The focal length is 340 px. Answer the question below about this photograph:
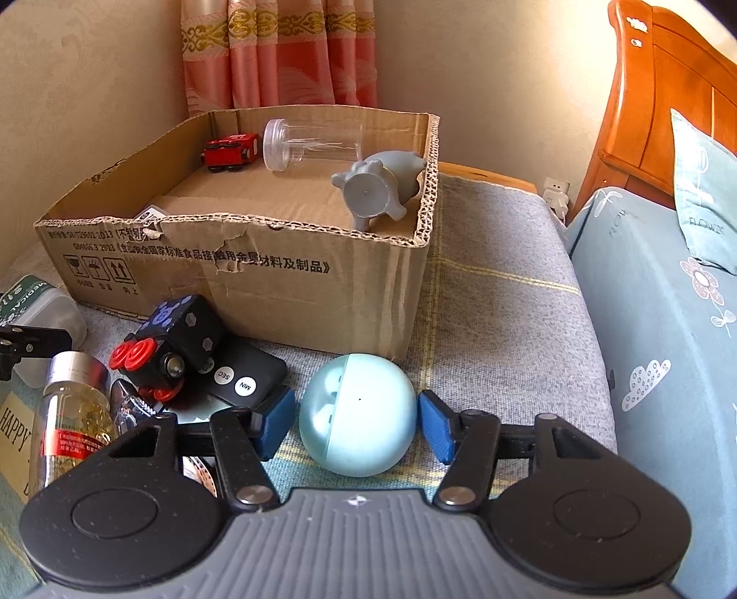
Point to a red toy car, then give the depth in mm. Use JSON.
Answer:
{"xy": [231, 150], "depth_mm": 301}

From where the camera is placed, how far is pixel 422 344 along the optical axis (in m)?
0.190

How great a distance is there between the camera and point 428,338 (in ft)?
0.632

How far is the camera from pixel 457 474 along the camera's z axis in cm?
6.3

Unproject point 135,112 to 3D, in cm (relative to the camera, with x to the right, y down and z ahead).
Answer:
(-34.2, -31.3, 37.5)

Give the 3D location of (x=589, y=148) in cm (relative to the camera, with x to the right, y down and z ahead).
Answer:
(72.4, -52.2, 79.3)

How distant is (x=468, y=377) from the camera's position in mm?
175

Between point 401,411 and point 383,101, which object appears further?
point 383,101

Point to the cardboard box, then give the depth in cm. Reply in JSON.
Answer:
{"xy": [258, 277], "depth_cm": 14.4}

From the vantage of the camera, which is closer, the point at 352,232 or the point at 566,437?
the point at 566,437

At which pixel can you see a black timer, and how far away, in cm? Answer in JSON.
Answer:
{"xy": [244, 373], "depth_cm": 16.2}

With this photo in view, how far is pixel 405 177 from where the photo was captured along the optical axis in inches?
8.58

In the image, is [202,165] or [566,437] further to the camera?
[202,165]

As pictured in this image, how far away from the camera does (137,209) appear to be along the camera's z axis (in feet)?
0.830

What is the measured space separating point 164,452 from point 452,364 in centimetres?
14.9

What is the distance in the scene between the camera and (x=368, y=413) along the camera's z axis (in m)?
0.121

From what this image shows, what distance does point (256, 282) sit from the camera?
0.146 m

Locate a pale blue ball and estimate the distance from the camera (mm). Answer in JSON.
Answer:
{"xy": [359, 415], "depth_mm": 121}

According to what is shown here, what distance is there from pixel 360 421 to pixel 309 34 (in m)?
0.680

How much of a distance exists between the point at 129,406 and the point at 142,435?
0.076m

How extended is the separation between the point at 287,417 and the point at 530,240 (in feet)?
0.835

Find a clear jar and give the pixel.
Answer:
(313, 143)
